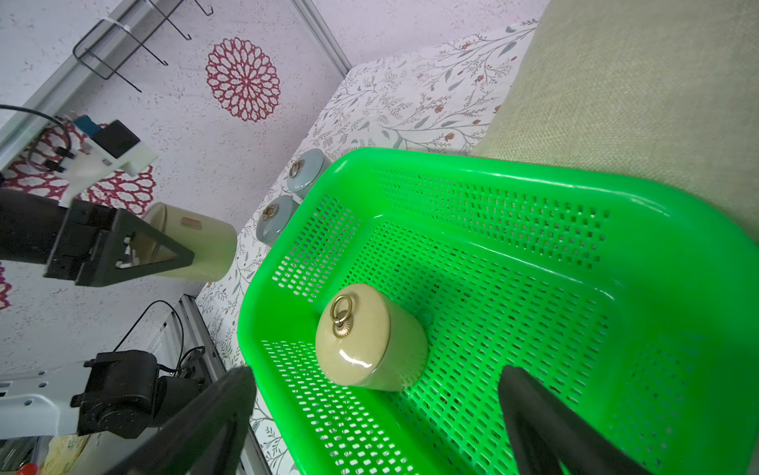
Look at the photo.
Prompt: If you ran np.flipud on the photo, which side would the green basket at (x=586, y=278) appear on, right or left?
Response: Right.

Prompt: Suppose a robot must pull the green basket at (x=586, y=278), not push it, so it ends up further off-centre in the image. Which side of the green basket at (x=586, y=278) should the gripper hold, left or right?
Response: Right.

